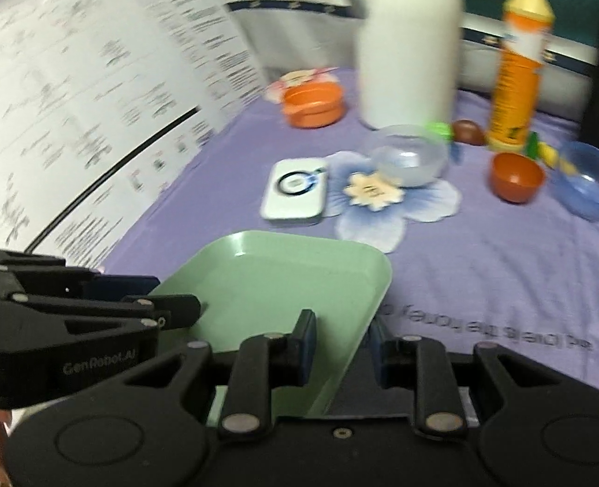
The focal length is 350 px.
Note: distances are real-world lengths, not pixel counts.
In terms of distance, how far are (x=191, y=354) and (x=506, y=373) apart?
78mm

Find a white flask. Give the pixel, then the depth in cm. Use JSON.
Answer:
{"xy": [408, 37], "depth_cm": 34.4}

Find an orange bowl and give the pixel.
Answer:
[313, 105]

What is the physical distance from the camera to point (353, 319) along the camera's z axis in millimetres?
159

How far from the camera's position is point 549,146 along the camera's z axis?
1.278ft

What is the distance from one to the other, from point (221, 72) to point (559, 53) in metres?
0.570

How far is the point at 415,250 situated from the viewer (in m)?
0.307

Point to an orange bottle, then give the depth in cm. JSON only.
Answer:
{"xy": [517, 70], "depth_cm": 29.7}

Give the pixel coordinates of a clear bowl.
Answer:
(410,156)

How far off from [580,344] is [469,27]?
1.523 feet

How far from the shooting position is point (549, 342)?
0.714ft

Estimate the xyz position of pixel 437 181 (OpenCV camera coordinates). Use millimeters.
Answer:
(156, -72, 368)

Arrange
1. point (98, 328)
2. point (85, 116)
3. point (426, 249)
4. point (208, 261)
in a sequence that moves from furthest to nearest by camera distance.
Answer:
point (85, 116) → point (426, 249) → point (208, 261) → point (98, 328)

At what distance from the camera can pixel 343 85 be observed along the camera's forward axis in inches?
21.39

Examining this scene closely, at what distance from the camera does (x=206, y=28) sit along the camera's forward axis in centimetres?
55.7

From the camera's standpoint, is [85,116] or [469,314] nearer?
[469,314]

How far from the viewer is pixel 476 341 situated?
23.6cm

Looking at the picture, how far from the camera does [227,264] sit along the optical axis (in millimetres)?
216

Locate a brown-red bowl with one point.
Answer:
(515, 177)

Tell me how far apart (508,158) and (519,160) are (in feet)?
0.047

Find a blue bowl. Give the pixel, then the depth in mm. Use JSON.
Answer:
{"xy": [592, 184], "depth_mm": 314}

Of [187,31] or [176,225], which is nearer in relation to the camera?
[176,225]

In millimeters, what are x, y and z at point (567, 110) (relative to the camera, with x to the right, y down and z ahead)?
(406, -207, 385)
